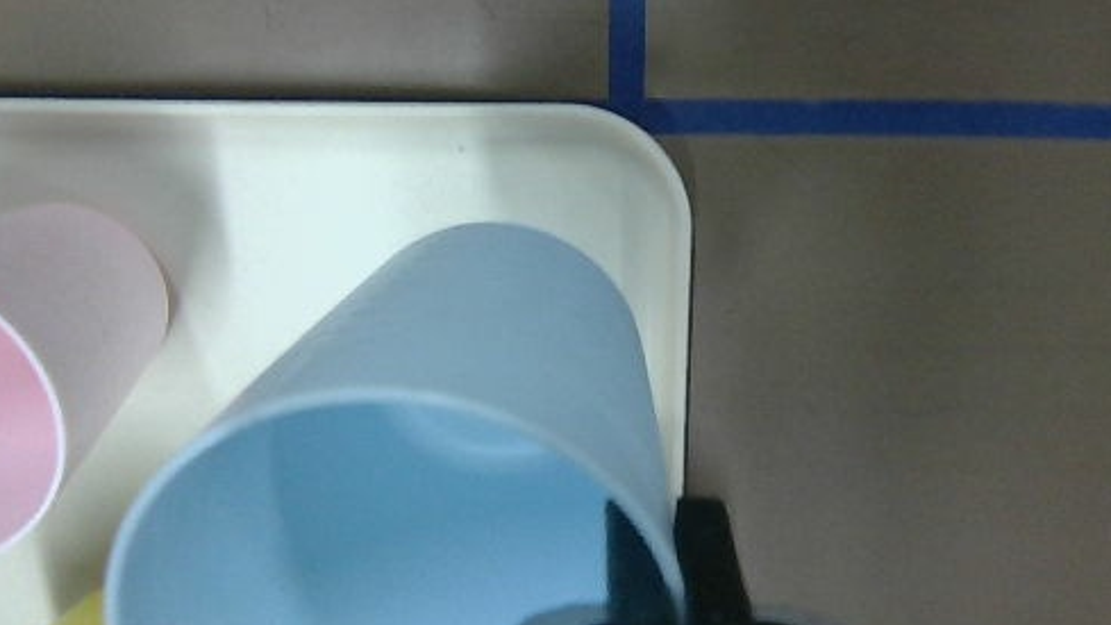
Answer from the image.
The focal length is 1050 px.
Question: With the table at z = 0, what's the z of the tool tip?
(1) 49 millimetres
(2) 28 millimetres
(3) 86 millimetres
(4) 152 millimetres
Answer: (4) 152 millimetres

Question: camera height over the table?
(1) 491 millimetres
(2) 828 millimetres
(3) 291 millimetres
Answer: (3) 291 millimetres

